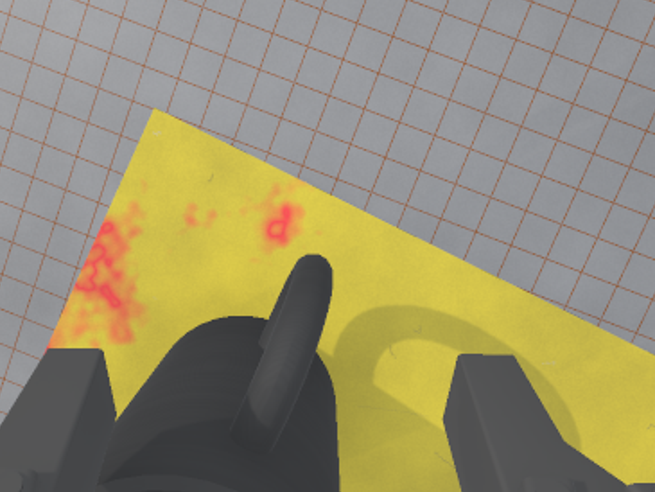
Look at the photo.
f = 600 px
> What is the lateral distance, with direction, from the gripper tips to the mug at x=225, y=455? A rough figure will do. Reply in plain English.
1 centimeter to the left or so.
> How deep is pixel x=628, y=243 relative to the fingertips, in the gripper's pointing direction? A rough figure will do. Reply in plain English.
Pixel x=628, y=243 is 9 centimeters ahead.
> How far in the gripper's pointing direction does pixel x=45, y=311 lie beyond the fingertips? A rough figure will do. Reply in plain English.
Approximately 9 centimeters.
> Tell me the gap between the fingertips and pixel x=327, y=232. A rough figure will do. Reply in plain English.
10 centimeters in a straight line.
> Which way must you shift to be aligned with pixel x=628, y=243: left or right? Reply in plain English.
Pixel x=628, y=243? right.
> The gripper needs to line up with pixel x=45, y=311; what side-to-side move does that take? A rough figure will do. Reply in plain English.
Should be 9 centimeters to the left.
